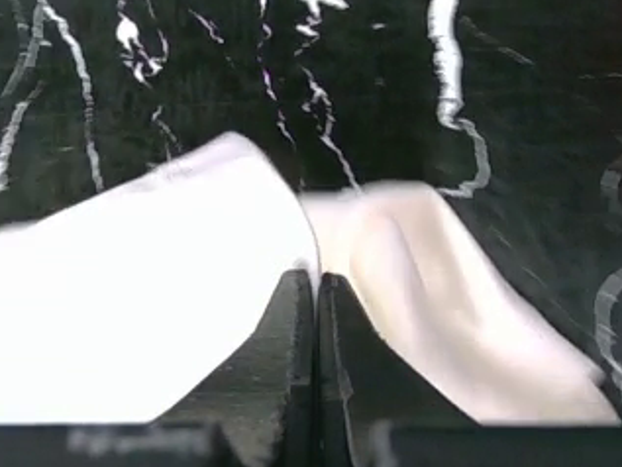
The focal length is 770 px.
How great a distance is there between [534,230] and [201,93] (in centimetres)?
10.5

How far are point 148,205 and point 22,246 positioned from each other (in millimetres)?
39

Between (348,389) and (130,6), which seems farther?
(130,6)

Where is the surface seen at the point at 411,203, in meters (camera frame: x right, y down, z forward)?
(0.029, -0.009, 0.223)

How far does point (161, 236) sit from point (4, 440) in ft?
0.621

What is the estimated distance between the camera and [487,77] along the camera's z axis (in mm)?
220

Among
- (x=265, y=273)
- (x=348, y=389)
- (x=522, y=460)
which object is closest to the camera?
(x=522, y=460)

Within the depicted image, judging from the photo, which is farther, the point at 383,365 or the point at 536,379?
the point at 536,379

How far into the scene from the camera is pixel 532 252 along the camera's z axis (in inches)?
8.81

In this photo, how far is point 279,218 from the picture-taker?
22.1 cm

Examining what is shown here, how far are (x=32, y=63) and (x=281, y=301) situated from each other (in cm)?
13.6

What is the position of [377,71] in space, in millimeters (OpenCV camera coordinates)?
(19, -47, 221)

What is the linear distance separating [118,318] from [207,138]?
58mm

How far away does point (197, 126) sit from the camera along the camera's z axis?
224 mm

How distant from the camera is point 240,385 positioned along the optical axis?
0.093 meters

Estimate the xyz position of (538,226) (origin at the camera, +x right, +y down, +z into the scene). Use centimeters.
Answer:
(6.6, -0.2, 22.3)

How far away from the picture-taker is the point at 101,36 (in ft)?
0.731

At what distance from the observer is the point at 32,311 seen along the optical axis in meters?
0.224

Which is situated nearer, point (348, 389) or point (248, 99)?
point (348, 389)

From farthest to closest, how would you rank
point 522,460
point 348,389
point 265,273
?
point 265,273 → point 348,389 → point 522,460

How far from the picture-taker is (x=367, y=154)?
223 millimetres

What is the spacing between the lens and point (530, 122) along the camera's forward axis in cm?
22.1
